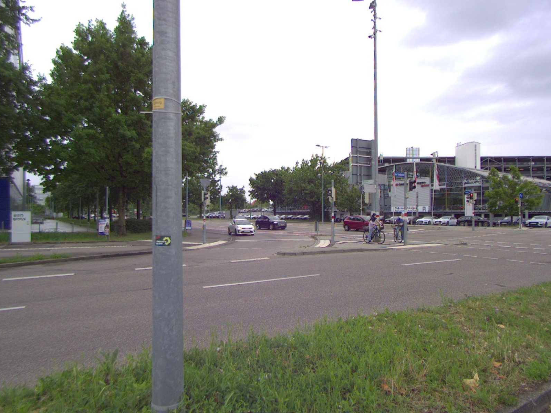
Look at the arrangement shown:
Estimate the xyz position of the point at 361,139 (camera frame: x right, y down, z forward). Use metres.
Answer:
(5.58, -4.17, 22.42)

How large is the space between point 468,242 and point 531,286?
12.3 metres

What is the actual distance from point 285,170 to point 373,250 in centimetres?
5951

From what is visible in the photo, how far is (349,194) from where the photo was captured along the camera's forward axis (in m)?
56.3

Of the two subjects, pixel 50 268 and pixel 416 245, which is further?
pixel 416 245

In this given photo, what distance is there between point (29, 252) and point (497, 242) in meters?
20.6

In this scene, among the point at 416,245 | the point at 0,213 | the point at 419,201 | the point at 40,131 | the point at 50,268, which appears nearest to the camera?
the point at 50,268

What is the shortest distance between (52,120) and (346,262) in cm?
1964

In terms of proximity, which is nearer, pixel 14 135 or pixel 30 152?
pixel 30 152

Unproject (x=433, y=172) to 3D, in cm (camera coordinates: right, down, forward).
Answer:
(2149, -441, 4705)

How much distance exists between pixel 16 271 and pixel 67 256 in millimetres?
2856

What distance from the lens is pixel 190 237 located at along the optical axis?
22.0 meters

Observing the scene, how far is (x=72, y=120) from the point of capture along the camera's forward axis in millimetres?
20290

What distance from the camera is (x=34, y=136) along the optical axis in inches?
764

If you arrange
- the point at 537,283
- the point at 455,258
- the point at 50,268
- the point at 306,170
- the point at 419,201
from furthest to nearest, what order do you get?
the point at 419,201
the point at 306,170
the point at 455,258
the point at 50,268
the point at 537,283

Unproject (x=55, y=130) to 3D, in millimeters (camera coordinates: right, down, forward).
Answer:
(-13924, -4611, 20953)

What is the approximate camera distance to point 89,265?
373 inches

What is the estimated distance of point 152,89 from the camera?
2.01 metres

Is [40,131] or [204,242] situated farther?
[40,131]

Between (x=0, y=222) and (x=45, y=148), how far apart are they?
15.1 meters

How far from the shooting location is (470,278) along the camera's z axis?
7.71 meters

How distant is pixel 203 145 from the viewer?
25627 millimetres

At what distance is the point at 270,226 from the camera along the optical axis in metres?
38.7
